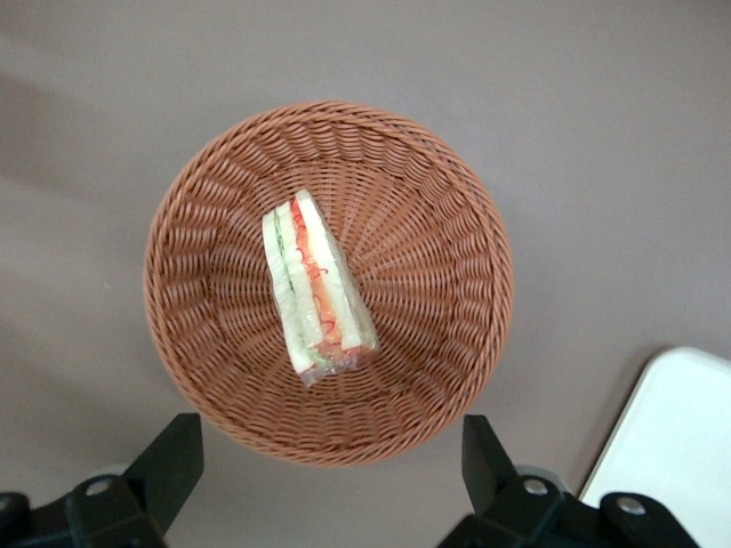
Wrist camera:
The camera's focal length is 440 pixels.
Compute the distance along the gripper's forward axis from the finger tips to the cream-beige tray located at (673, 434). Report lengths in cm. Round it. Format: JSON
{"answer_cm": 24}
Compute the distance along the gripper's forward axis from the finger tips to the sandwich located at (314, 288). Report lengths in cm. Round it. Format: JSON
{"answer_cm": 15}
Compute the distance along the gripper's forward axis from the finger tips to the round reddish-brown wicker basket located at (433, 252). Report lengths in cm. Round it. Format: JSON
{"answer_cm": 23}
